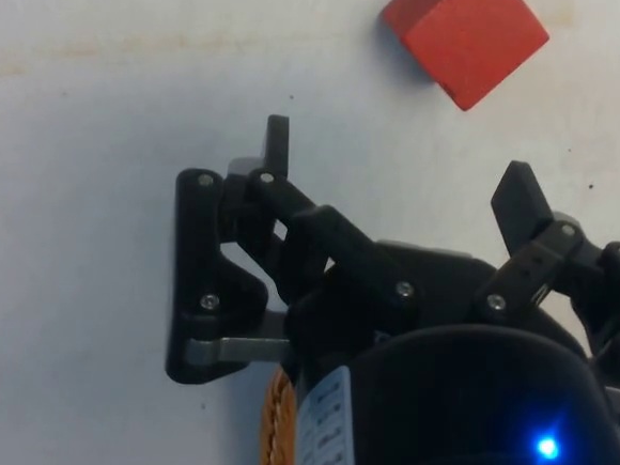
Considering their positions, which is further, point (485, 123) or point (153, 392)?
point (153, 392)

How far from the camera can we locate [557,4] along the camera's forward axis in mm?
335

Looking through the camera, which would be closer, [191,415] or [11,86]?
[11,86]

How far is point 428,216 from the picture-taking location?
0.390 m

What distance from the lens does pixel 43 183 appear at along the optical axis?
1.179 feet

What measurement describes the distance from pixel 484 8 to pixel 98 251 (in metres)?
0.247

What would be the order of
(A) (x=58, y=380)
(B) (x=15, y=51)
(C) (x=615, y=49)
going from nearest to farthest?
1. (B) (x=15, y=51)
2. (C) (x=615, y=49)
3. (A) (x=58, y=380)

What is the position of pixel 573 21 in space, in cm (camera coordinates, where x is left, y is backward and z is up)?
(-13.6, -34.0, 10.9)

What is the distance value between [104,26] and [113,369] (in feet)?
0.715

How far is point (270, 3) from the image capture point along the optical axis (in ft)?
1.062

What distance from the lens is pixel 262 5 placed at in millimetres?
324

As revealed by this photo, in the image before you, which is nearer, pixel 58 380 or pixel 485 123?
pixel 485 123

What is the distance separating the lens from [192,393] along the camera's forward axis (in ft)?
1.450

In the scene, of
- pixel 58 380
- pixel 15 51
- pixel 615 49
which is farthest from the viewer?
pixel 58 380

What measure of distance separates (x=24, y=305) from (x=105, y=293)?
0.159ft

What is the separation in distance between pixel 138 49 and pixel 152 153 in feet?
0.181

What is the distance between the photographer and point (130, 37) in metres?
0.326

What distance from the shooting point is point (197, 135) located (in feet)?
1.159

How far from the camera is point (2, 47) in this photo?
323mm

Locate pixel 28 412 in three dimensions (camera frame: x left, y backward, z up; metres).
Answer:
(0.188, -0.438, -0.120)

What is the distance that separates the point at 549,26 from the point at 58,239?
0.293m

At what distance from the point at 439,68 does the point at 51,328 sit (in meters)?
0.280

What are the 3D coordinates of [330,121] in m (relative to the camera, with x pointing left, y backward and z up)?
(-0.011, -0.355, 0.061)
